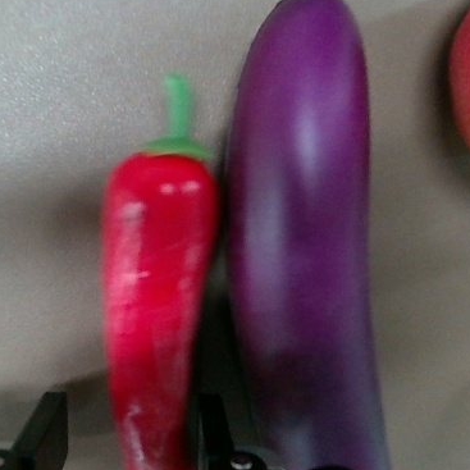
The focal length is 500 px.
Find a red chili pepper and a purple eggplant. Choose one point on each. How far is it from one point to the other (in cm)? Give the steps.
Red chili pepper: at (155, 329), depth ≈ 12.9 cm
Purple eggplant: at (306, 242), depth ≈ 12.5 cm
Difference in the image plane ≈ 4.4 cm
Depth difference = 12.9 − 12.5 = 0.4 cm
Total distance = √(difference in the image plane² + depth difference²) = √(4.4² + 0.4²) = 4.4 cm
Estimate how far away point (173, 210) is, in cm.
12.5
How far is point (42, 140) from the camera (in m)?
0.146
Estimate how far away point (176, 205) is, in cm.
12.5
